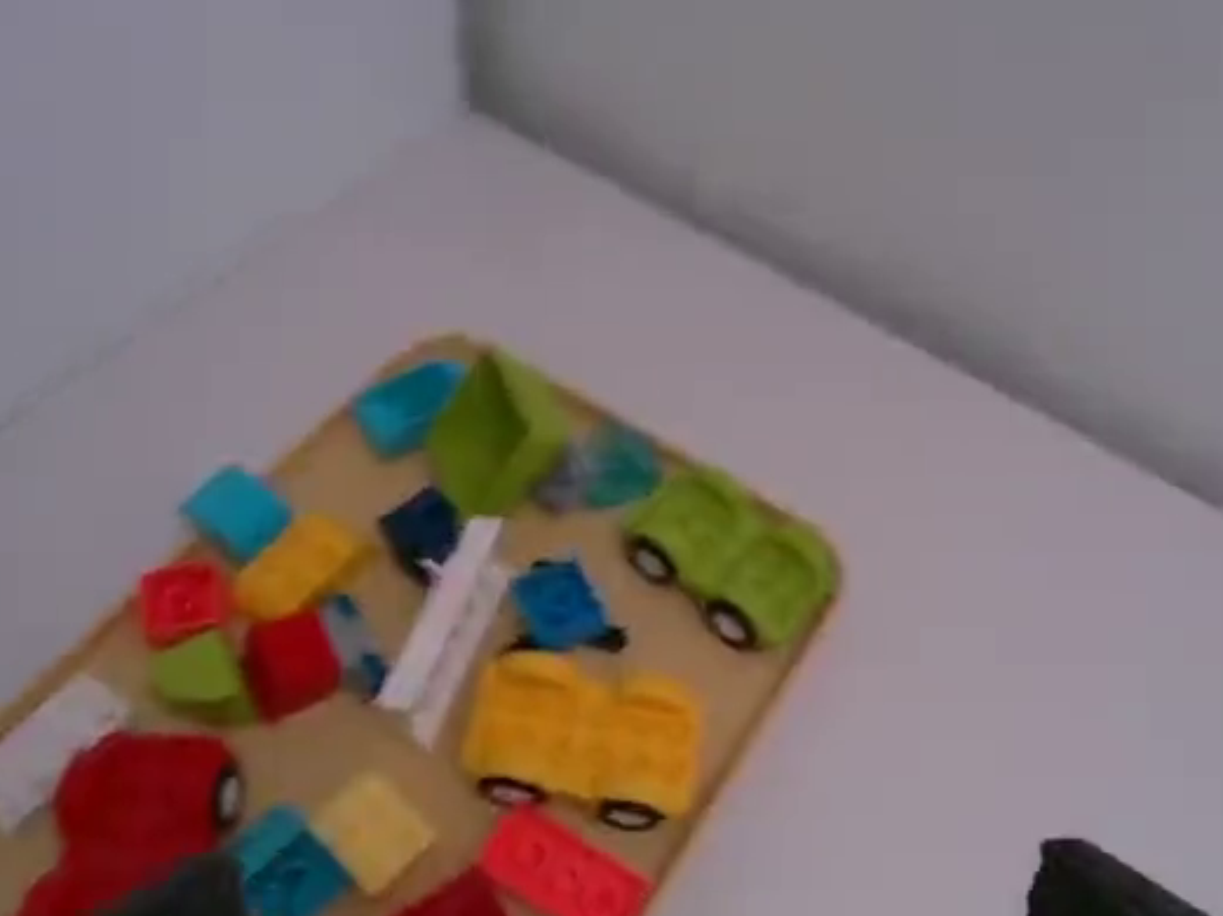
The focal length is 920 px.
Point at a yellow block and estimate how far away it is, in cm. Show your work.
Position in the image: (301, 564)
Endpoints: (247, 615), (347, 525)
Size in the image = √((347 − 247)² + (615 − 525)²) = 135 px
True size ≈ 5.9 cm
Distance from the camera = focal length × true size / size in the image = 920 × 5.9 / 135 = 40.2 cm
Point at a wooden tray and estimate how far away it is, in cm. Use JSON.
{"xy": [350, 748], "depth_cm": 39.0}
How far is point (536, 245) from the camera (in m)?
0.57
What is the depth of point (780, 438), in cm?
50.9
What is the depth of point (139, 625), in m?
0.41
